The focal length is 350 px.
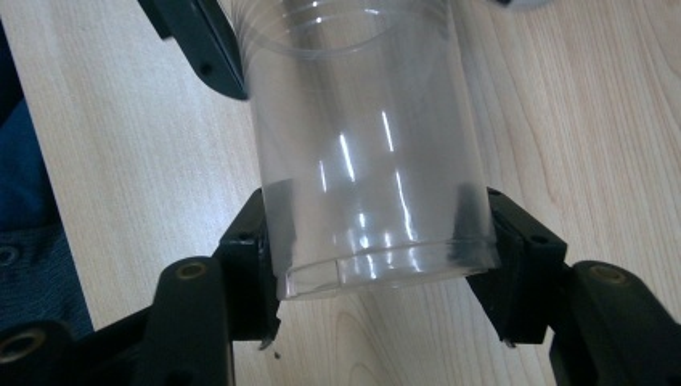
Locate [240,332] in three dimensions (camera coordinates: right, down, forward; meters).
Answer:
(-0.021, 0.030, 0.075)

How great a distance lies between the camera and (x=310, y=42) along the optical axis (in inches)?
2.95

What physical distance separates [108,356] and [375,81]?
0.233 ft

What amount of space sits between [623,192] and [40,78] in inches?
12.47

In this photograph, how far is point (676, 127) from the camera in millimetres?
199

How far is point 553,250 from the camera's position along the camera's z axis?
0.068 m

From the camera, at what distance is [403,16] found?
7.5 centimetres

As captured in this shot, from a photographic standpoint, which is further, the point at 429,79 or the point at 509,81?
the point at 509,81

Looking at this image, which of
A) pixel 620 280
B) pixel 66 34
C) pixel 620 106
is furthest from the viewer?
pixel 620 106

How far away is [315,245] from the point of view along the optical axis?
68 millimetres

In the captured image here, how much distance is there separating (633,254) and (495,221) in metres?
0.181

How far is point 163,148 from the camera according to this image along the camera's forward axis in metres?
0.178

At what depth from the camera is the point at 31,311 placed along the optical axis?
205 millimetres

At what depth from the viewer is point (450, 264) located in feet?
0.221

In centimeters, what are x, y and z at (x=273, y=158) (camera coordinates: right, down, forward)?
(-1.4, -0.7, 7.6)

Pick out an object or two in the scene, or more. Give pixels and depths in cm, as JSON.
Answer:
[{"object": "cup", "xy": [362, 137], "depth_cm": 7.0}]

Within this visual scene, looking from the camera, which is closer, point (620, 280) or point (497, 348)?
point (620, 280)

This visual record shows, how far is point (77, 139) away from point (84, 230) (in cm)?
4.7
